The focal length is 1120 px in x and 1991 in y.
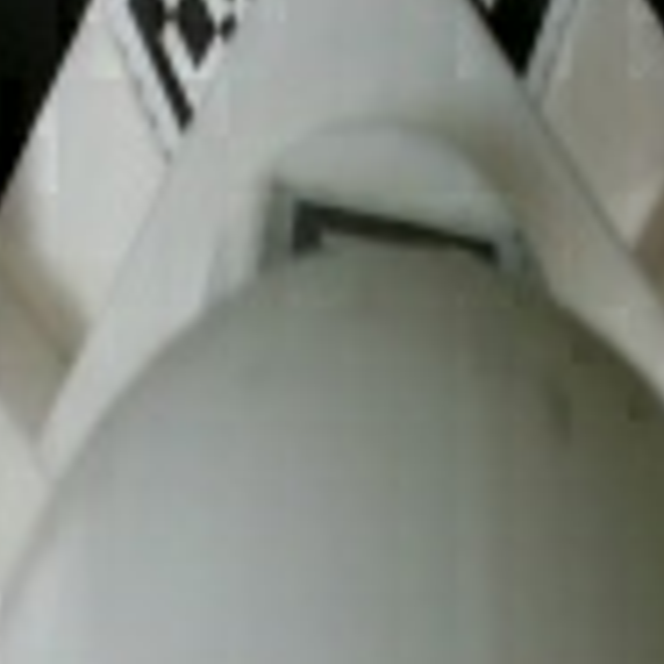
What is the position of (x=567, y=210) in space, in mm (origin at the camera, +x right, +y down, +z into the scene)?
(27, -8, 131)

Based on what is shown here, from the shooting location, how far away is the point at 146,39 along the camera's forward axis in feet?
0.58

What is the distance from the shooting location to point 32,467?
168 millimetres

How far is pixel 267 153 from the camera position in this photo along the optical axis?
12.8 centimetres

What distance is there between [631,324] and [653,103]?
0.05m

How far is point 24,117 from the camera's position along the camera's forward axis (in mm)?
188

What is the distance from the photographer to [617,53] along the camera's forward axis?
0.583 ft

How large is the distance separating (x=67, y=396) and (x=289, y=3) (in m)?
0.04

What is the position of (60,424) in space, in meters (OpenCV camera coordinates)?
(-0.033, 0.006, 0.137)

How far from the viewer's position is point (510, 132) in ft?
0.42

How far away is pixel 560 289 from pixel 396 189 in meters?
0.02

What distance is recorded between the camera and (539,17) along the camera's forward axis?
0.566 ft

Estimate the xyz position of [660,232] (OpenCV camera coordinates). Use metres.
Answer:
(0.053, -0.009, 0.184)

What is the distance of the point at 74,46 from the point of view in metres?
0.18

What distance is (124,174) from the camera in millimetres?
181
